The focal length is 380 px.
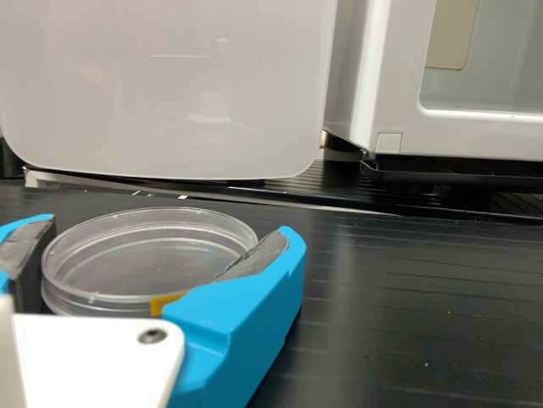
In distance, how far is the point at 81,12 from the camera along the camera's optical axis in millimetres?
353

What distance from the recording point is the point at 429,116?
0.341 meters

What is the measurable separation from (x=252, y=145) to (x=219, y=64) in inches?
3.22

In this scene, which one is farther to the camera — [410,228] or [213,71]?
[213,71]

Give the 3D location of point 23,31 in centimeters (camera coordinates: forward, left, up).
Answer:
(36.3, 23.6, 16.4)

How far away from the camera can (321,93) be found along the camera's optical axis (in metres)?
0.362

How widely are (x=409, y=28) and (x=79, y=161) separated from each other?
0.344 metres

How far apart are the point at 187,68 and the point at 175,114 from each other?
0.046 metres

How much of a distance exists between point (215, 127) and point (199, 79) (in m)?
0.046

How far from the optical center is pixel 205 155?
0.391 m

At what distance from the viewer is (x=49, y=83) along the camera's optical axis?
380 mm

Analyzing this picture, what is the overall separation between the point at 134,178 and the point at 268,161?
0.148 m

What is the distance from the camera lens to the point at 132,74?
369 millimetres

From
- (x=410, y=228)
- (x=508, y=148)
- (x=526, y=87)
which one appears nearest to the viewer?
(x=410, y=228)

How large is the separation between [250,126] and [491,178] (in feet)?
0.737

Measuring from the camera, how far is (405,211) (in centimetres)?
36.8

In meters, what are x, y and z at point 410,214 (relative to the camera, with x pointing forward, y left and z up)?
(0.367, -0.133, -0.011)

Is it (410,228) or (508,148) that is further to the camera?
(508,148)

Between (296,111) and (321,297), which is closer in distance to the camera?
(321,297)

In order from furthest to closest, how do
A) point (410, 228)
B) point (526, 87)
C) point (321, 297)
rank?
point (526, 87) → point (410, 228) → point (321, 297)

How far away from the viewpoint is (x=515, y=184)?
0.339 meters

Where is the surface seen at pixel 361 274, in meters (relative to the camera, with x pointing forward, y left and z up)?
(0.205, -0.049, -0.038)

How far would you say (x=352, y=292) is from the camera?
7.41 inches
